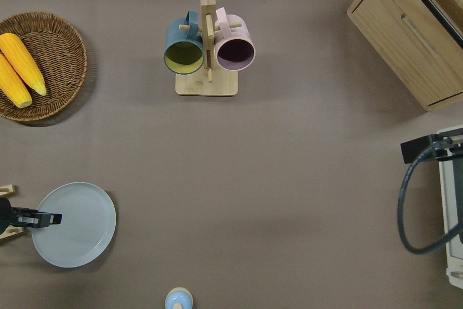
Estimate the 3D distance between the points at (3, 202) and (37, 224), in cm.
7.2
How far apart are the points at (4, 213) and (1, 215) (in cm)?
0.6
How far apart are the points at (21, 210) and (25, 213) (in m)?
0.021
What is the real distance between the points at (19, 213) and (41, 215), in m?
0.039
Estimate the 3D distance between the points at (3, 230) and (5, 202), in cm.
5.1
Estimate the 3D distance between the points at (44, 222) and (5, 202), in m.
0.082
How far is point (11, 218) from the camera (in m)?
0.644
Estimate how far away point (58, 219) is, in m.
0.754
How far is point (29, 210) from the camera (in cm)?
69.3
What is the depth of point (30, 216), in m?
0.684
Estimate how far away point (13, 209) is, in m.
0.693
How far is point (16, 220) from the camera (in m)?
0.652
